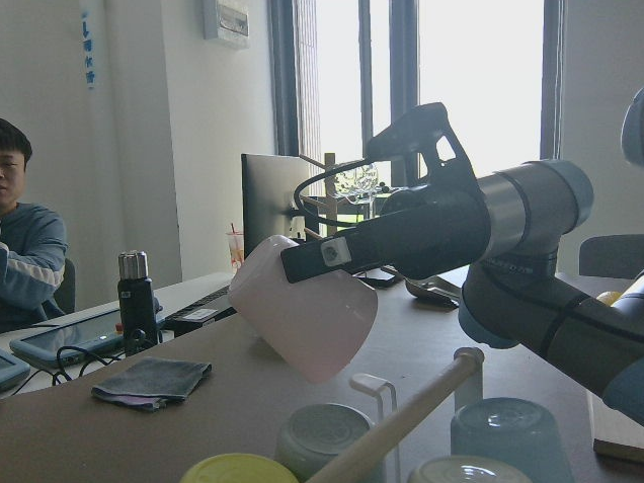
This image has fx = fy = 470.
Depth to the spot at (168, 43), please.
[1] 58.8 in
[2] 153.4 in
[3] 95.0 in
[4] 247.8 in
[3] 95.0 in
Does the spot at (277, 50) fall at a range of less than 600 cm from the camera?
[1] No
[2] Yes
[2] Yes
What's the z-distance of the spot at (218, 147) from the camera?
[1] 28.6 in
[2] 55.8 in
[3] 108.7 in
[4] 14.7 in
[3] 108.7 in
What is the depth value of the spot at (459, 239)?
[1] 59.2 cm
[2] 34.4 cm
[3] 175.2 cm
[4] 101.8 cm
[2] 34.4 cm
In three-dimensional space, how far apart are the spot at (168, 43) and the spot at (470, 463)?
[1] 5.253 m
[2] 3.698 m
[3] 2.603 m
[3] 2.603 m
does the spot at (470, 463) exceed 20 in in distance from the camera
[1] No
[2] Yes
[1] No
